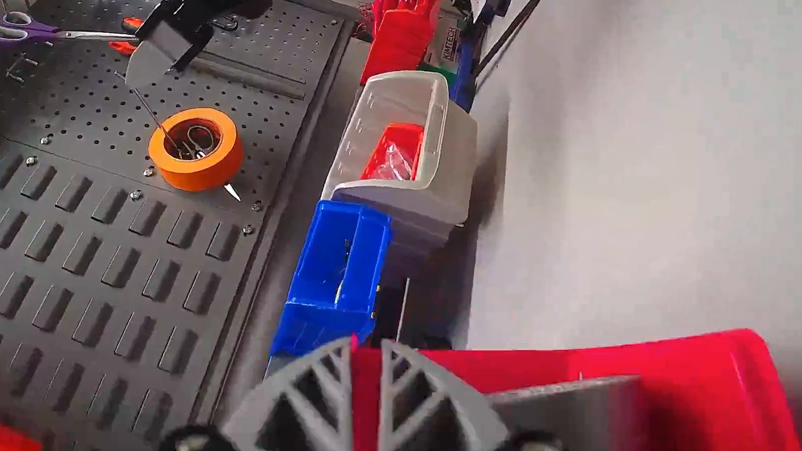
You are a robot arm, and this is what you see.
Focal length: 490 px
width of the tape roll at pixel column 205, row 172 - 11.0 cm.
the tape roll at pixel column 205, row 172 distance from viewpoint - 59.2 cm.
